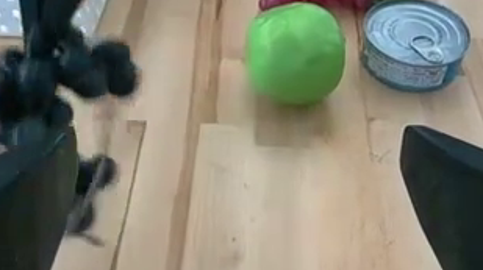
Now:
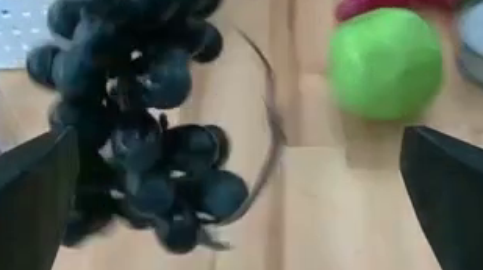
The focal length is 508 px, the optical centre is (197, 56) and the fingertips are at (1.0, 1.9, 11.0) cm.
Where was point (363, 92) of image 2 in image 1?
[274, 78]
